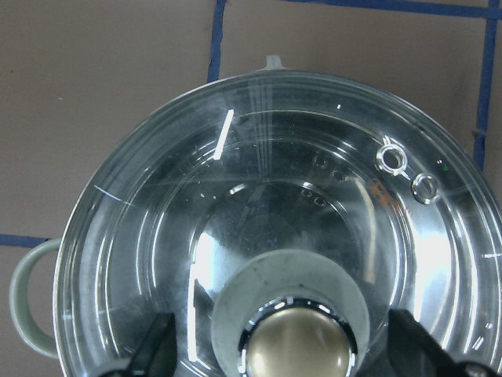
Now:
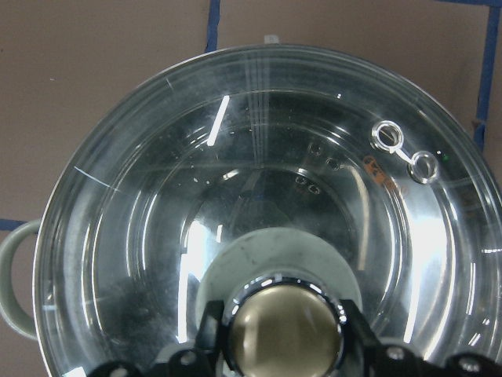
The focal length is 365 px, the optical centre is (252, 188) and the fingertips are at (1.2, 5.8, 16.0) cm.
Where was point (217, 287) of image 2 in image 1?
[232, 307]
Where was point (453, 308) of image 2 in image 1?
[457, 321]
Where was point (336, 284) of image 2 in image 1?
[345, 303]
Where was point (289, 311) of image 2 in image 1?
[302, 332]
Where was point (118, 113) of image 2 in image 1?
[132, 138]
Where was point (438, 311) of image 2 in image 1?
[443, 322]
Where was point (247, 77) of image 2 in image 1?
[251, 100]
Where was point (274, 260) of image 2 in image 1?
[286, 280]
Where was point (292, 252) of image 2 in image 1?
[303, 273]
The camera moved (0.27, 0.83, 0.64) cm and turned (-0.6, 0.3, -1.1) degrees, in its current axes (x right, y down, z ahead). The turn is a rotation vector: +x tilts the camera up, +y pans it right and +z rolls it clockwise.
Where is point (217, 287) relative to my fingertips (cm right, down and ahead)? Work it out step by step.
Same point in image 1: (232, 307)
Lens distortion: small
Corrected for the turn = (232, 307) rotated by (0.6, -0.3, 1.1) degrees = (228, 302)
Shift in y = 302 - 287 = 15 px
Pixels from centre = 302 - 188 = 114 px
Depth = (focal length * move down - pixels from centre * move ahead) / shift = (365 * 0.83 - 114 * 0.64) / 15 = (302.95 - 72.96) / 15 = 229.99 / 15 = 15.3 cm
Right of the camera = (x - centre x) * depth / focal length = (217 - 252) * 15.3 / 365 = -1.5 cm
Down from the camera = (y - centre y) * depth / focal length = (287 - 188) * 15.3 / 365 = 4.1 cm
From the fingertips = (right, down, depth) - fingertips = (-1.5, 4.1, 15.3) - (1.2, 5.8, 16.0) = (-2.7, -1.7, -0.7) cm
If I closed now, would that point be between the fingertips? maybe
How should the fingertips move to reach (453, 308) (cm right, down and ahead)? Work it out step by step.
Same point in image 1: (457, 321)
Lens distortion: small, but there's too little parallax to triangulate reliably
Depth by eye ≈ 20.3 cm
Right of the camera = (x - centre x) * depth / focal length = (453 - 252) * 20.3 / 365 = 11.2 cm
Down from the camera = (y - centre y) * depth / focal length = (308 - 188) * 20.3 / 365 = 6.7 cm
From the fingertips = (right, down, depth) - fingertips = (11.2, 6.7, 20.3) - (1.2, 5.8, 16.0) = (10.0, 0.9, 4.3) cm
If I closed now, would that point be between the fingertips? no
